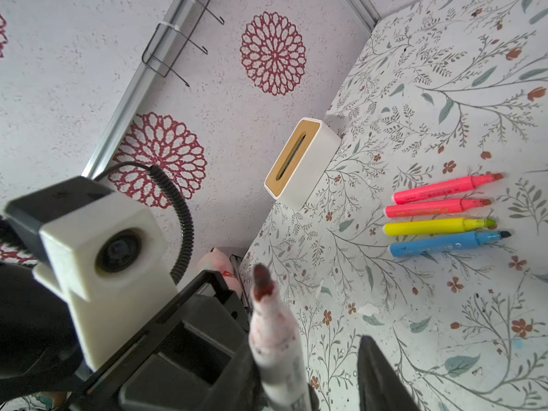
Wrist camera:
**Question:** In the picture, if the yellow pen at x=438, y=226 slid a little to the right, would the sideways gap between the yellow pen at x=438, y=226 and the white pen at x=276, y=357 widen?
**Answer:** Yes.

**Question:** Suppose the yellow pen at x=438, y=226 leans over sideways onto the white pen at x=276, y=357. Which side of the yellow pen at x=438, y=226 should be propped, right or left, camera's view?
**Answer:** Left.

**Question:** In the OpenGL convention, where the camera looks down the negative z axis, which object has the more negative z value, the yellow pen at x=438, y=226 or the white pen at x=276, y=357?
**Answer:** The yellow pen.

